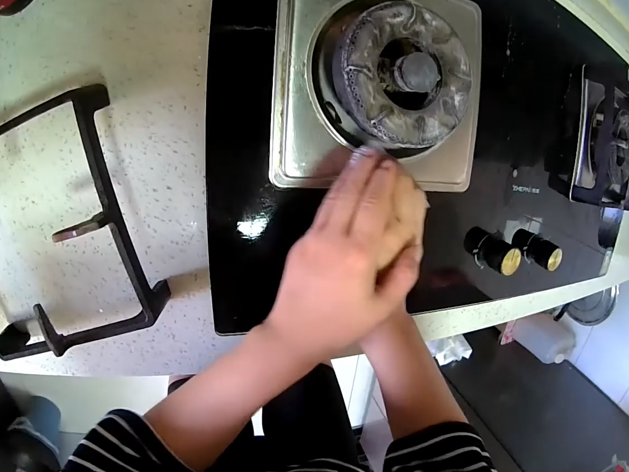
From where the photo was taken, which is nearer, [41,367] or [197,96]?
[197,96]

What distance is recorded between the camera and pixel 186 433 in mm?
232

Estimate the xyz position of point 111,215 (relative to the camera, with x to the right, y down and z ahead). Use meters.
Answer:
(-0.150, -0.017, 0.221)

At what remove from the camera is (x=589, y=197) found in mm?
369

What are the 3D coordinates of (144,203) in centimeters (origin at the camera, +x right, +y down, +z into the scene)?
(-15.0, -3.0, 27.4)

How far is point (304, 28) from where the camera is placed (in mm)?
244

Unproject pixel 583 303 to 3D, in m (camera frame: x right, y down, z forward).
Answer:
(1.041, 0.243, 0.992)

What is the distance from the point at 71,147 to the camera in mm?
238

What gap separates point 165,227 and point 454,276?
4.974 ft

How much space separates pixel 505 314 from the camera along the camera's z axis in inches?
18.17

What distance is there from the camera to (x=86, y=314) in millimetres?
288

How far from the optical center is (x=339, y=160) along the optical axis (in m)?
0.302

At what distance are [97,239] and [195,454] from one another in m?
0.214

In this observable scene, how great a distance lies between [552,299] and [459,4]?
18.59 inches

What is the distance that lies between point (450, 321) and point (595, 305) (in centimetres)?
101.4

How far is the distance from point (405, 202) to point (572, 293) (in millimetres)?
465

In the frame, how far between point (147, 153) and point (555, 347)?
1478mm

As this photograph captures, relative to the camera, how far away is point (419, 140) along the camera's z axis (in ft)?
0.879

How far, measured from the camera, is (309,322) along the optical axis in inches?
9.24
